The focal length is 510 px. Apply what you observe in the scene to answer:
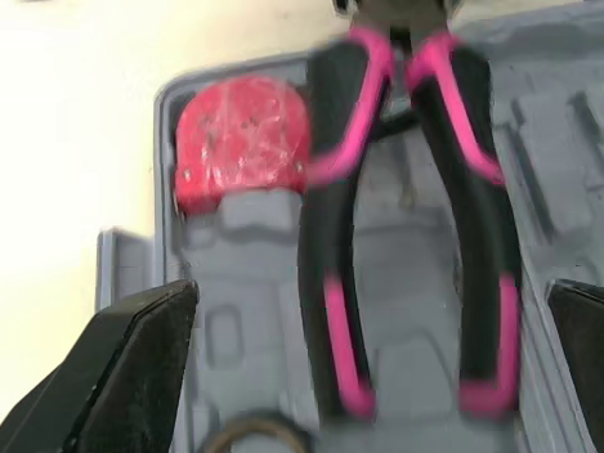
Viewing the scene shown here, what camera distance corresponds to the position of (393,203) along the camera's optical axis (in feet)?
0.67

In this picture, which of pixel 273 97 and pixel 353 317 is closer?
pixel 353 317

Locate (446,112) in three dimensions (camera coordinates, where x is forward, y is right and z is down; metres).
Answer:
(0.119, 0.034, -0.027)

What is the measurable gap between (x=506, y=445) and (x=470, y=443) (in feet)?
0.04

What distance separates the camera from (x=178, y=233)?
0.21m

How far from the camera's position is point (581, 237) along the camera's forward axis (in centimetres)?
18.2

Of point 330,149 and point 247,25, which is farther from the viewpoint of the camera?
point 247,25

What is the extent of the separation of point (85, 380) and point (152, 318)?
0.055ft

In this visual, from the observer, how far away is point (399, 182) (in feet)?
0.68

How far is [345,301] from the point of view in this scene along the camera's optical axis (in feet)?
0.35

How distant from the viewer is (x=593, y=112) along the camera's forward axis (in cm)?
19.8

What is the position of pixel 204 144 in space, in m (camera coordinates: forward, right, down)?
(0.214, -0.040, -0.034)

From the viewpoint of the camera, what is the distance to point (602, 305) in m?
0.08

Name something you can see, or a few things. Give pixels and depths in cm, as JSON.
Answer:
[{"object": "red tape measure", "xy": [238, 144], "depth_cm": 21.1}]

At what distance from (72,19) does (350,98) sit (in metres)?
0.24

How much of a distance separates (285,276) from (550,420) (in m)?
0.10

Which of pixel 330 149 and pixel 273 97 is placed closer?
pixel 330 149

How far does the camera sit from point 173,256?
0.20 m
